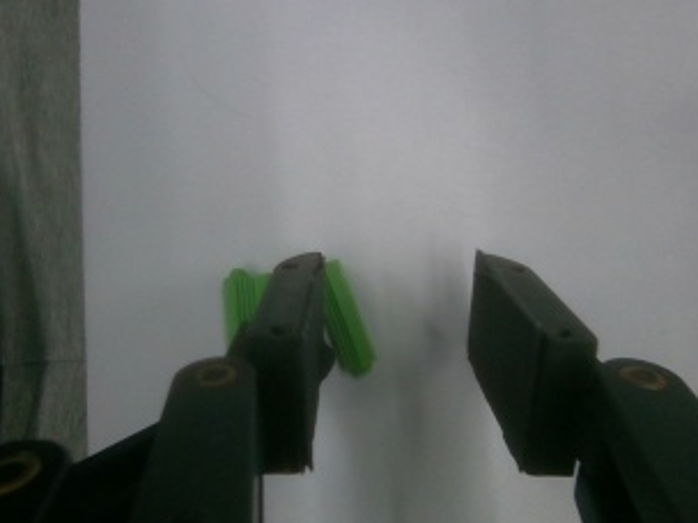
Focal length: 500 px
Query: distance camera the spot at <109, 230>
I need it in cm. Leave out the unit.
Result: 11.4
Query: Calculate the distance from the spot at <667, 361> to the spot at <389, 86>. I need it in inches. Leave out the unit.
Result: 3.6
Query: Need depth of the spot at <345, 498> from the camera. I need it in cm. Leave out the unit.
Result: 10.9
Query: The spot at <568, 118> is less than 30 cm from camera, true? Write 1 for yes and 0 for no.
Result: 1
